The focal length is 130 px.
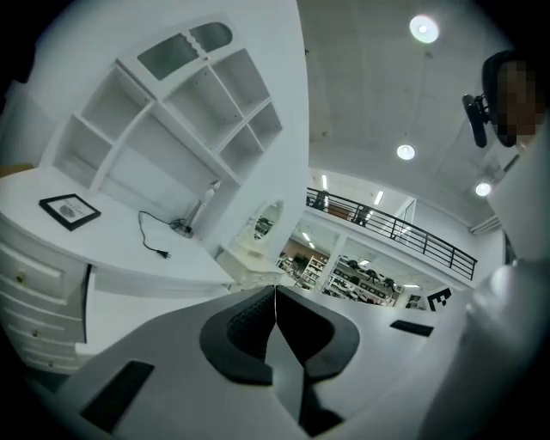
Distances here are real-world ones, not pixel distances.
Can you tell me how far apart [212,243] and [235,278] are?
1.262 ft

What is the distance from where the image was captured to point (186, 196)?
0.807 metres

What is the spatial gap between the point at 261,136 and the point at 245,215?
0.796 metres

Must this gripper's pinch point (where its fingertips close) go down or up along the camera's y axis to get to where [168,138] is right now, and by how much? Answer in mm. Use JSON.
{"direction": "up", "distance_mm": 547}

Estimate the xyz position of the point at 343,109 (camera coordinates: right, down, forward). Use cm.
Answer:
(227.2, -367.0, 314.6)

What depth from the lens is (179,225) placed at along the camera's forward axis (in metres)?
0.719

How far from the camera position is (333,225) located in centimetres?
399.7

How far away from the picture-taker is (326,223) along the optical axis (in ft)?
13.546

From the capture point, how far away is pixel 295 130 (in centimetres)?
146.1

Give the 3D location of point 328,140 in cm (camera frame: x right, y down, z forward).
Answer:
(216.2, -319.9, 439.5)

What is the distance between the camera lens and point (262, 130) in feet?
3.437

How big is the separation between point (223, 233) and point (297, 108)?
1745 millimetres

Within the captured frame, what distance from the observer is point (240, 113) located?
64.1 centimetres

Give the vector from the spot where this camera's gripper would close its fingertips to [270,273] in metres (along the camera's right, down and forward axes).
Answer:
(-0.047, 0.534, 1.288)

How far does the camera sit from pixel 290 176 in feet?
5.848

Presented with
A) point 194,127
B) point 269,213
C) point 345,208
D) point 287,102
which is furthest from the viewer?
point 345,208

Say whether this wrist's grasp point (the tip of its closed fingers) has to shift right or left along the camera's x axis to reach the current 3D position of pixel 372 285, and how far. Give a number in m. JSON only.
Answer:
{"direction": "right", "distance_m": 2.830}

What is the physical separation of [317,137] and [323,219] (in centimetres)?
331.7

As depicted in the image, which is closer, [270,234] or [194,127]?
[194,127]

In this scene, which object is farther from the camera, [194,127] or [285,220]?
[285,220]

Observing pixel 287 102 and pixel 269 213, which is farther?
pixel 269 213

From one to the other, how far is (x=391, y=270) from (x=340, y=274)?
2004 millimetres

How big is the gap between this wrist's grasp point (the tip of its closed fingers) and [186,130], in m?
0.745

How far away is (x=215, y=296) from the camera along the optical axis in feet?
1.918

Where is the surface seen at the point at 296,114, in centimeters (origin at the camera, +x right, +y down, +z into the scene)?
(28.0, -134.5, 134.5)

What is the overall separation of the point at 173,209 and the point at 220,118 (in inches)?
28.34

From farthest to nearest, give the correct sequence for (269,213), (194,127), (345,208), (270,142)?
(345,208) > (269,213) > (270,142) > (194,127)
